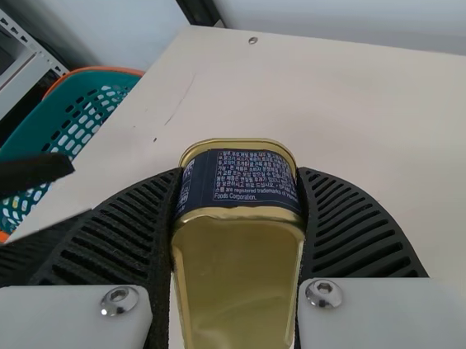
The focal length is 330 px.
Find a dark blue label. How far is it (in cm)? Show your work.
Location: (228, 177)
Edge pixels: (181, 183), (293, 180)
Apparent size = √((293 - 181)² + (183 - 180)²) = 112 px
Real size ≈ 3.8 cm
Depth = focal length · real size / apparent size = 330 · 3.8 / 112 = 11.2 cm
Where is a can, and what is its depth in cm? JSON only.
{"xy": [238, 238], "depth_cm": 9.8}
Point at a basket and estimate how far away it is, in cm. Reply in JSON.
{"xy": [71, 115], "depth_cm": 73.8}
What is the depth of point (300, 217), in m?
0.101
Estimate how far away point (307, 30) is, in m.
0.499
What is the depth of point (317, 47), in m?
0.441
